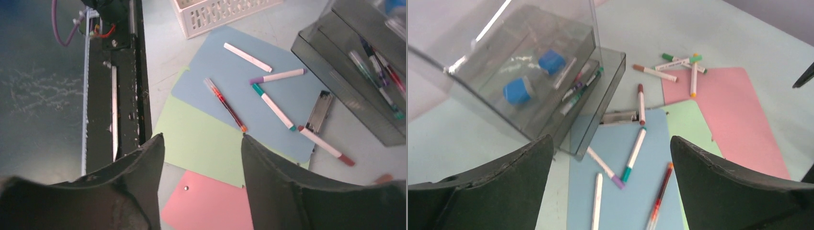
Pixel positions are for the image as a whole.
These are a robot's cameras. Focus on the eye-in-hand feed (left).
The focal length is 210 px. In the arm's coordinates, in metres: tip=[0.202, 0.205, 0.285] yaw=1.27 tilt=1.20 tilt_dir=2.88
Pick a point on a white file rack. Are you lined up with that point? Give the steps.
White file rack: at (225, 14)
Where the gripper would land, going straight down: (215, 164)
Error right in the picture ≈ 0.028 m
Error up in the picture ≈ 0.335 m
Picture right, in the arm's axes = (cos(yaw), sin(yaw)) = (cos(1.27), sin(1.27)) = (0.296, 0.955)
Picture up, in the arm's axes = (-sin(yaw), cos(yaw)) = (-0.955, 0.296)
Move = error right × picture right + error up × picture up = 0.028 × (0.296, 0.955) + 0.335 × (-0.955, 0.296) = (-0.312, 0.126) m
New position = tip + move = (0.202, 0.205) + (-0.312, 0.126) = (-0.110, 0.331) m
Length of the move = √((-0.312)² + 0.126²) = 0.336 m
Lined up (within 0.02 m)? 0.336 ≥ 0.02, so no
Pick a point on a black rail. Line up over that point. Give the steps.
Black rail: at (120, 96)
Where the gripper would land, going straight down: (215, 164)
Error right in the picture ≈ -0.217 m
Error up in the picture ≈ 0.154 m
Picture right, in the arm's axes = (cos(yaw), sin(yaw)) = (cos(1.27), sin(1.27)) = (0.296, 0.955)
Picture up, in the arm's axes = (-sin(yaw), cos(yaw)) = (-0.955, 0.296)
Move = error right × picture right + error up × picture up = -0.217 × (0.296, 0.955) + 0.154 × (-0.955, 0.296) = (-0.211, -0.162) m
New position = tip + move = (0.202, 0.205) + (-0.211, -0.162) = (-0.009, 0.043) m
Length of the move = √((-0.211)² + (-0.162)²) = 0.266 m
Lined up before moving (within 0.02 m)? 0.266 ≥ 0.02, so no
